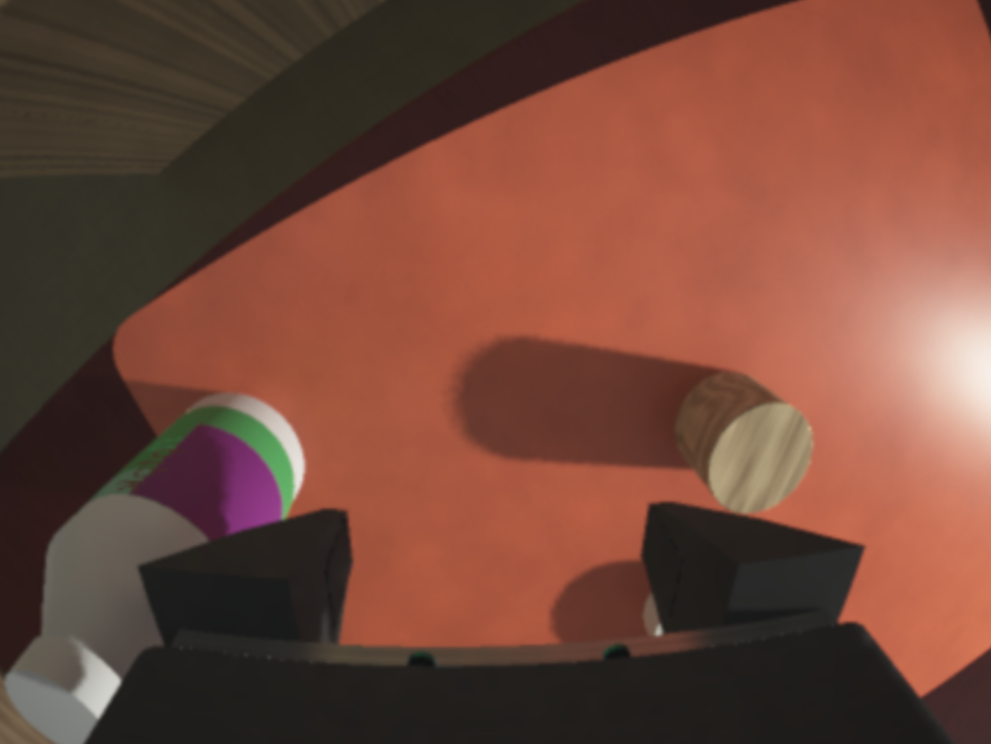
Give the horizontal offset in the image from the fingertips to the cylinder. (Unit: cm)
Estimate: 9.1 centimeters right.
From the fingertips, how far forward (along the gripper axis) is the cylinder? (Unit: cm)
About 4.7 centimeters.
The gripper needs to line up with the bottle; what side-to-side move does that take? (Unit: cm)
Best guess: 9.5 centimeters left.
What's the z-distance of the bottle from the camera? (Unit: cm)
About 13.5 centimeters from the camera.
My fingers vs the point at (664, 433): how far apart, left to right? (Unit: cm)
7.5 centimeters right.
